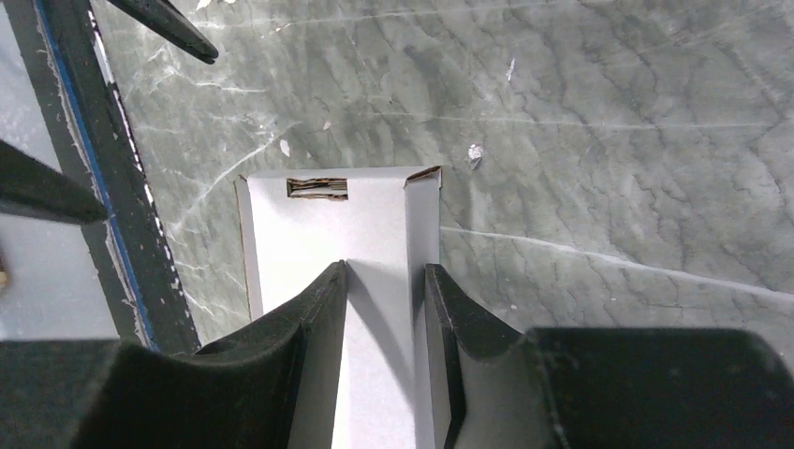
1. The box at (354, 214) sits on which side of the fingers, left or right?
Left, no doubt.
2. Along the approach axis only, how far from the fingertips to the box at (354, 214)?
1.1 centimeters ahead.
